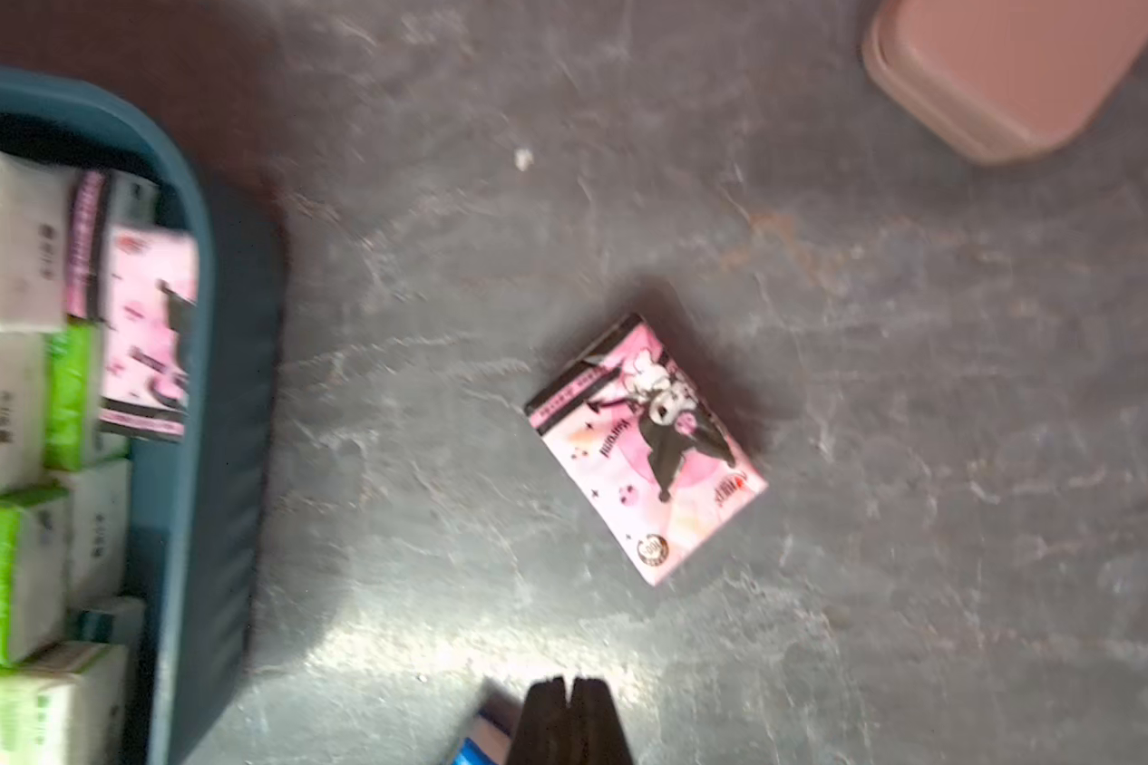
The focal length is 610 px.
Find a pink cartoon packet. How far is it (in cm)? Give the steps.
Location: (626, 424)
Edges: (576, 359), (709, 536)
Apparent size = √((709 - 576)² + (536 - 359)²) = 221 px
Actual size ≈ 7.3 cm
Depth = focal length × actual size / apparent size = 610 × 7.3 / 221 = 20.1 cm
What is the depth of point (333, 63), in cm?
23.9
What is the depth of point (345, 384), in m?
0.248
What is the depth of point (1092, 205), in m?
0.220
